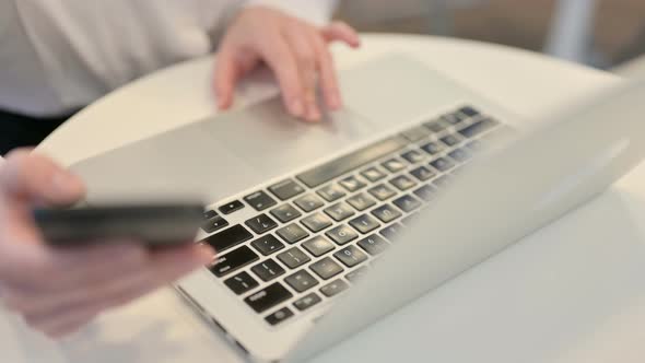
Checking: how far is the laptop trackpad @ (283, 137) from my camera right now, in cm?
Roughly 88.1 centimetres.
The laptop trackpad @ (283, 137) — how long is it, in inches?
5.2 inches, roughly.
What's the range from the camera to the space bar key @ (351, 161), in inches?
It's 33.1 inches away.
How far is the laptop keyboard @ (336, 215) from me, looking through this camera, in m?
I'd estimate 0.772 metres.
